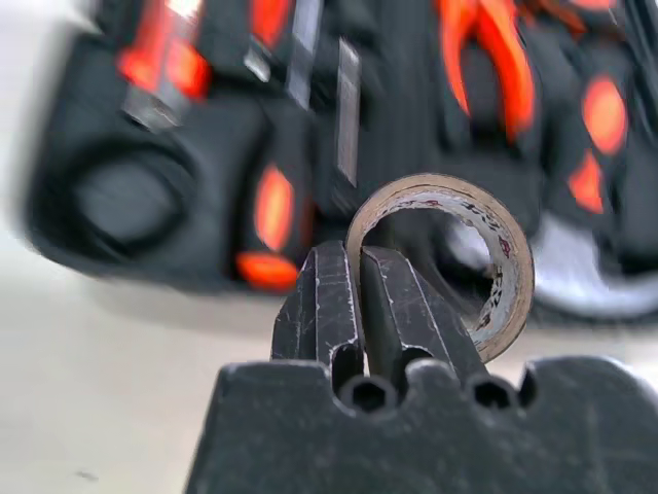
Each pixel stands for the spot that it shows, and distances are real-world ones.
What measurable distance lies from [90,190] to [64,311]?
4.9 cm

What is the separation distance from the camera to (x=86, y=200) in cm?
16.0

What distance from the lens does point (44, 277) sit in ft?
0.54

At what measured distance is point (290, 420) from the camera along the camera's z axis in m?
0.05

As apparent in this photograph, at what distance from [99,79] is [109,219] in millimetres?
65

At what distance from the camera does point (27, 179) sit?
149 mm

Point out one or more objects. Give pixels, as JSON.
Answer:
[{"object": "small tape roll", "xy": [492, 270]}]

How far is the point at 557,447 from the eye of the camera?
0.04 meters

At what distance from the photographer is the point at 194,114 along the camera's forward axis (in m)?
0.18

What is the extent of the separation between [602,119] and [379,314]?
0.19 metres

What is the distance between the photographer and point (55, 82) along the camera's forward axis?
0.17 metres

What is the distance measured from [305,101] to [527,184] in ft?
0.36

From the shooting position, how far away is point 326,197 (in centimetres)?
17.7

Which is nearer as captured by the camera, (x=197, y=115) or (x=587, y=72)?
(x=197, y=115)

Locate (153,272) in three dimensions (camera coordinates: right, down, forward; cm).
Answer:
(-6.1, 1.0, 14.5)

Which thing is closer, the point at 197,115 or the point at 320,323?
the point at 320,323

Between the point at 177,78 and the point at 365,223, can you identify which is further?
the point at 177,78

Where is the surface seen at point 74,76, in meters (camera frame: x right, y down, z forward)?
(-0.106, -0.071, 0.172)
